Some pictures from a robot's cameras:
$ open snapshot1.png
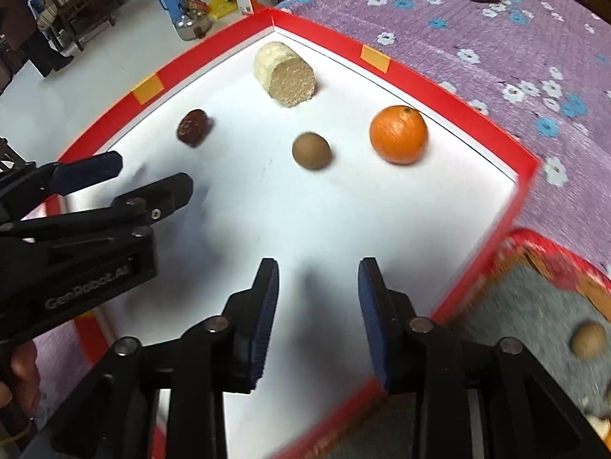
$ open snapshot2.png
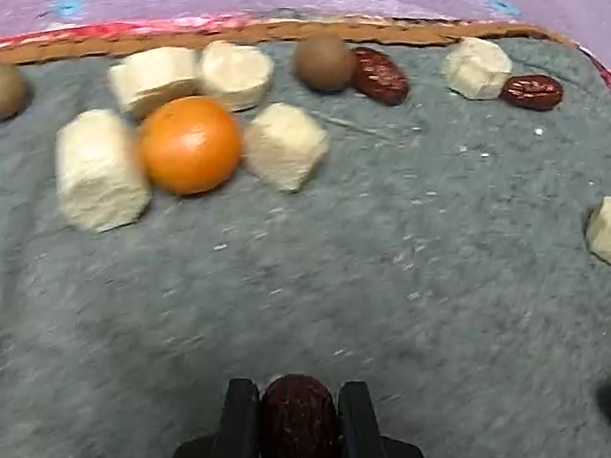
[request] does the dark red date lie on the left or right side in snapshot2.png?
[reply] right
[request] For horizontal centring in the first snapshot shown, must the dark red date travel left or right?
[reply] right
